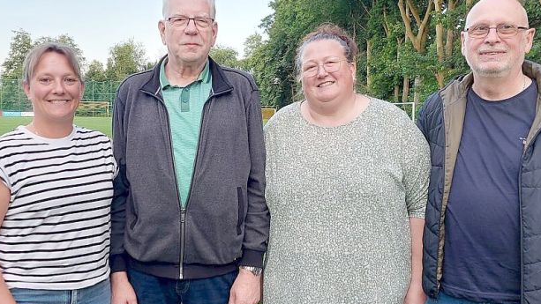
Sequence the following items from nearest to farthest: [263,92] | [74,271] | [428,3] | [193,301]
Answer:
1. [74,271]
2. [193,301]
3. [428,3]
4. [263,92]

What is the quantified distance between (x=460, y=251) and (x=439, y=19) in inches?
868

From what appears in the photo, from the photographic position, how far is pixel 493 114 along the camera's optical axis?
89.5 inches

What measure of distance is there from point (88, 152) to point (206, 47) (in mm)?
744

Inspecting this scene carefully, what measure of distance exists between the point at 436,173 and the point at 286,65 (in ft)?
133

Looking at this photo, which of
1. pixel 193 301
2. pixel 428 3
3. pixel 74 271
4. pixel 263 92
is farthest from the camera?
pixel 263 92

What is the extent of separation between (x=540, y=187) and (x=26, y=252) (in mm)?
2066

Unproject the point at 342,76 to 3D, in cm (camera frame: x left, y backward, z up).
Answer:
(-31, -220, 33)

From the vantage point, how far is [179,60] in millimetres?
2277

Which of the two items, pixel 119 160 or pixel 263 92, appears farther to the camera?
pixel 263 92

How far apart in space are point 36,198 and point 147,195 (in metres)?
0.49

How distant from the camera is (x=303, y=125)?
2250 mm

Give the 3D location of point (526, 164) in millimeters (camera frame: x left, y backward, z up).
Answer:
(-1018, -2112, -51)

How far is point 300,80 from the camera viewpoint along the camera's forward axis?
2289 mm

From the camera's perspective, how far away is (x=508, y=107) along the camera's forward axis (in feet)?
7.42

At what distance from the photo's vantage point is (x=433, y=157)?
231 cm

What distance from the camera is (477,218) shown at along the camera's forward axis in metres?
2.18

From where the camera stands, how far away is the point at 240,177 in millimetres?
2235

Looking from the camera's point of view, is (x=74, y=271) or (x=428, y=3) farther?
(x=428, y=3)

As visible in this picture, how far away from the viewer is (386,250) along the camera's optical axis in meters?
2.15

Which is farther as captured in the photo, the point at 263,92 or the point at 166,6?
the point at 263,92

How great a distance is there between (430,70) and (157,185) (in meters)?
22.7

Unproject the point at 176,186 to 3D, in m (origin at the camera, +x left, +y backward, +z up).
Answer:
(0.42, -2.18, -0.15)
